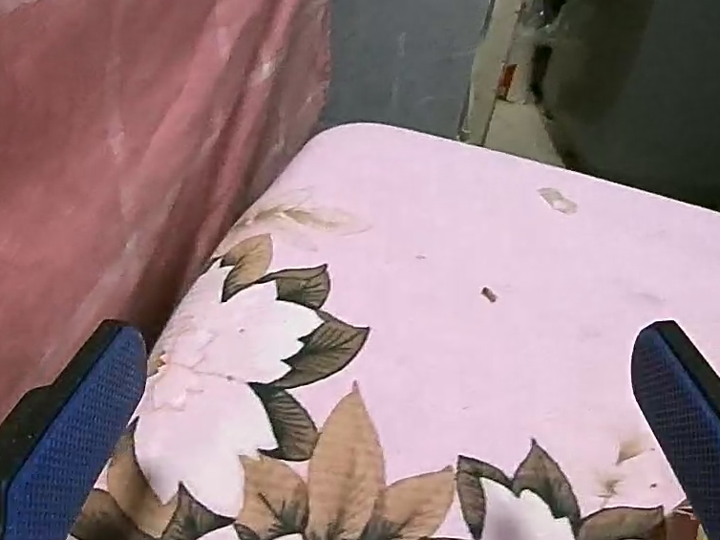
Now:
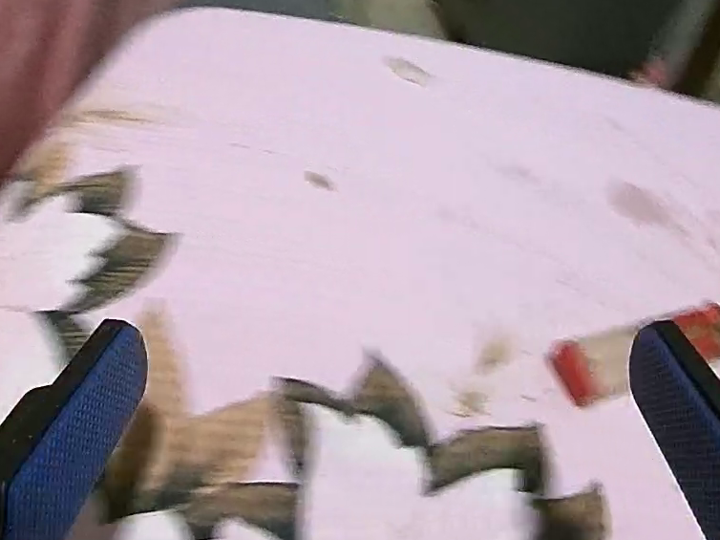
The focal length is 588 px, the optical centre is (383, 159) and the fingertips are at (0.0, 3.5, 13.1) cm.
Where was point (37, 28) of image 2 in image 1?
[224, 123]
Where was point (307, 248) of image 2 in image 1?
[478, 351]
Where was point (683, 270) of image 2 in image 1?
out of view
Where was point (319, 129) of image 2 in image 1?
[483, 246]
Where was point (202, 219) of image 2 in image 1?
[388, 317]
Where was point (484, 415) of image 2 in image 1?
[620, 497]
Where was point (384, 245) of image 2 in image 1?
[541, 353]
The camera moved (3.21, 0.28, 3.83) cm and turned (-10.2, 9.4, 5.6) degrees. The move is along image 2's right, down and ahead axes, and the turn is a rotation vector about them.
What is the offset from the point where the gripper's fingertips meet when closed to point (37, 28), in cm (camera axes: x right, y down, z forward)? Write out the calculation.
Same point in image 1: (224, 123)
Lens distortion: too large to triangulate
Depth: about 25.7 cm
Right of the camera: about -17.7 cm
Down from the camera: about -6.7 cm
From the fingertips = (right, down, depth) - fingertips = (-17.7, -6.7, 25.7) - (0.0, 3.5, 13.1) = (-17.7, -10.2, 12.6) cm
If I closed now, would that point be between the fingertips? no
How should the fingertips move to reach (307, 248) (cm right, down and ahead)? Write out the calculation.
Same point in image 1: (478, 351)
Lens distortion: too large to triangulate
Depth: about 19.9 cm
Right of the camera = (x - centre x) * depth / focal length = (307 - 383) * 19.9 / 588 = -2.6 cm
Down from the camera = (y - centre y) * depth / focal length = (248 - 159) * 19.9 / 588 = 3.0 cm
From the fingertips = (right, down, depth) - fingertips = (-2.6, 3.0, 19.9) - (0.0, 3.5, 13.1) = (-2.6, -0.5, 6.8) cm
If I closed now, would that point be between the fingertips? no
